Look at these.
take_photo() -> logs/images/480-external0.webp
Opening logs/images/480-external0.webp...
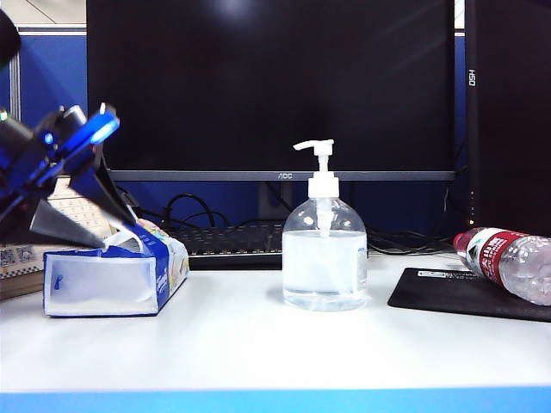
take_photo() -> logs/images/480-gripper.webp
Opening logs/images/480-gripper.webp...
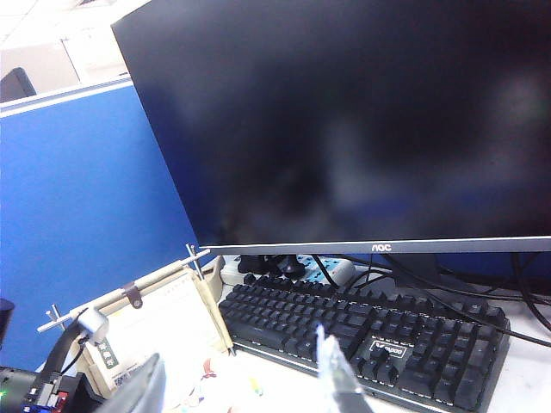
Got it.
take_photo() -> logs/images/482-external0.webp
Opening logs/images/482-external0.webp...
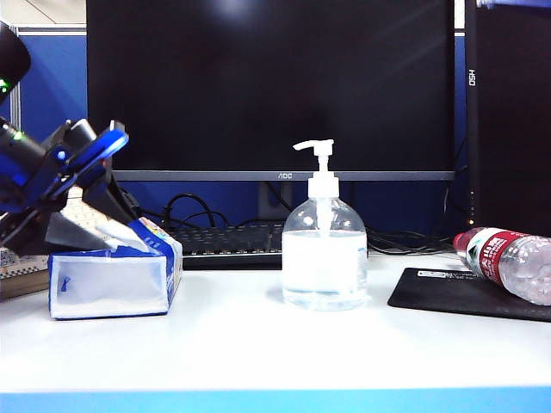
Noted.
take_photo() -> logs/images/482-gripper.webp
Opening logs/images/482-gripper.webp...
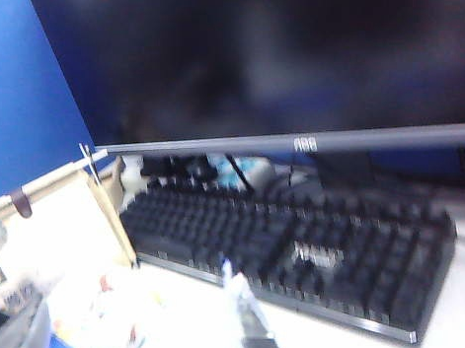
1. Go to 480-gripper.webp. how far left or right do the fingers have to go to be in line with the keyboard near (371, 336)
Right 0.114 m.
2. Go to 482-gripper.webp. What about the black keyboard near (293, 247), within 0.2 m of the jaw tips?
No.
